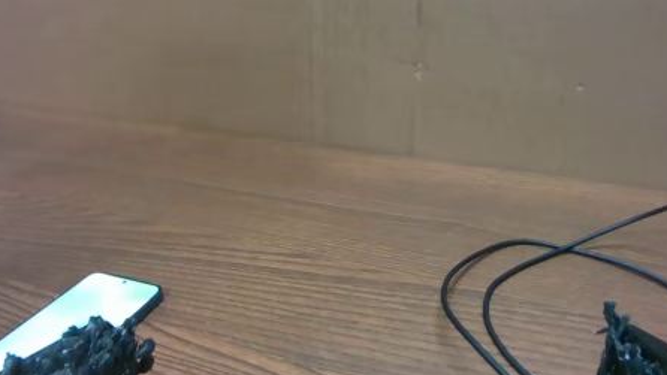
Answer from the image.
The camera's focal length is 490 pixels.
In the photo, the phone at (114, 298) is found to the left of the gripper.
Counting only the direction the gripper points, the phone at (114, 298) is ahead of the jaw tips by 23.3 centimeters.
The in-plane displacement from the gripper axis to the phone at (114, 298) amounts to 20.5 centimeters to the left and 18.1 centimeters down.
